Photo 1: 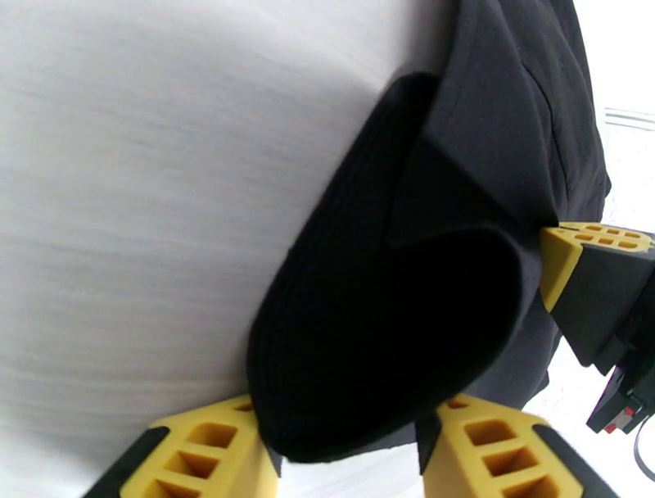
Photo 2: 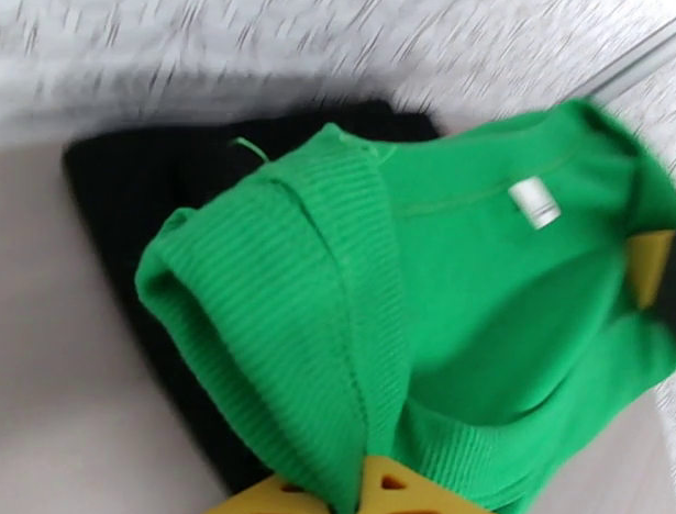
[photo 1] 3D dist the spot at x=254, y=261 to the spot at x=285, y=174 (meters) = 0.022
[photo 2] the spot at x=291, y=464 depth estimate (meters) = 0.069
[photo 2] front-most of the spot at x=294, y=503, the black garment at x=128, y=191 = spot at x=294, y=503
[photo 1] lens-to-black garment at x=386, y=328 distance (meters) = 0.101
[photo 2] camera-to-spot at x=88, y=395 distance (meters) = 0.145
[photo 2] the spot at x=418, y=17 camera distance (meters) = 0.245
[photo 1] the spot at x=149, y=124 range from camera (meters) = 0.058
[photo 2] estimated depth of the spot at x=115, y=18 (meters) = 0.155
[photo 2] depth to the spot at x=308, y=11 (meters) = 0.207
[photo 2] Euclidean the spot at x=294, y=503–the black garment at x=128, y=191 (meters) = 0.145
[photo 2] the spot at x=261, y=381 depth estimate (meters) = 0.065
